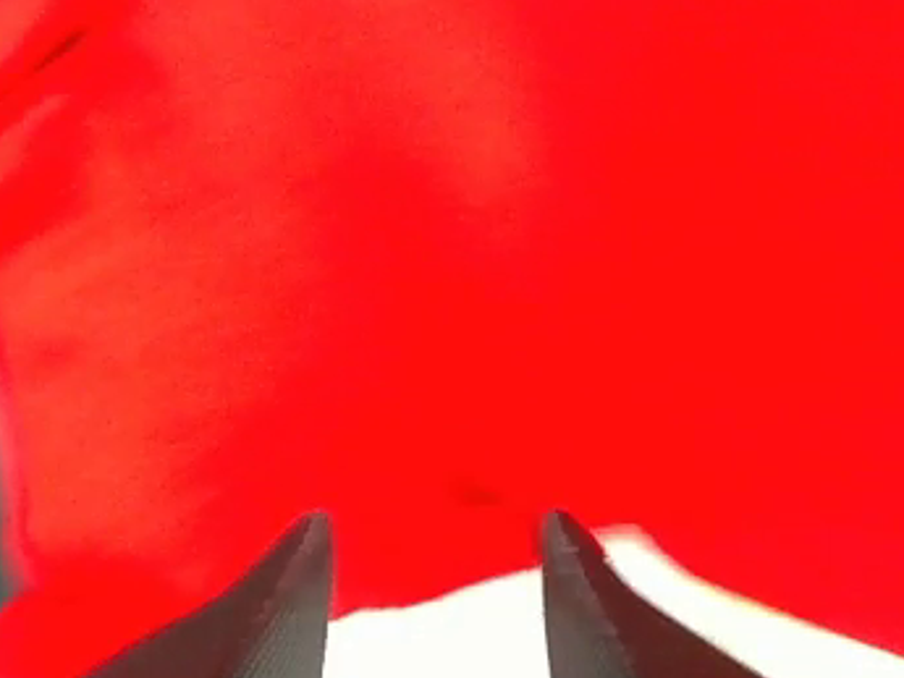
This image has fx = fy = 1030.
[request] Report the distance the red cloth located at [748, 158] lies ahead of the fingertips along the gripper's heading.
[reply] 81 millimeters.
[request] My fingers vs the red cloth located at [748, 158]: how far apart, left to right?
[reply] 59 millimeters right.
